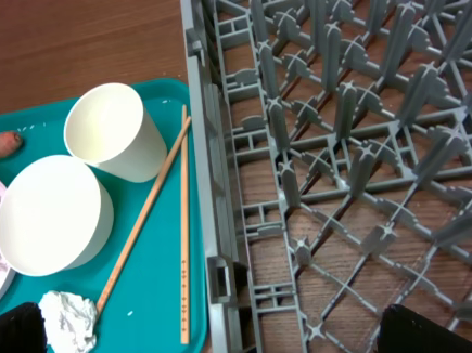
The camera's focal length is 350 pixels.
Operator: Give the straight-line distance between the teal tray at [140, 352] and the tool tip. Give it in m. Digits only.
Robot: 0.259
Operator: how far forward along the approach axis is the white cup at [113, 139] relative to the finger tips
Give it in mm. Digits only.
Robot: 265
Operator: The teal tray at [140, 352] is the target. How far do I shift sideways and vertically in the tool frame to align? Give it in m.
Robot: 0.065 to the left / 0.194 down
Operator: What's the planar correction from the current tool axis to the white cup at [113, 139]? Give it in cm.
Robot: 9.8 to the left / 2.4 down
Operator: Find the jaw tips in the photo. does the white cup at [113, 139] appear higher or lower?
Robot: higher
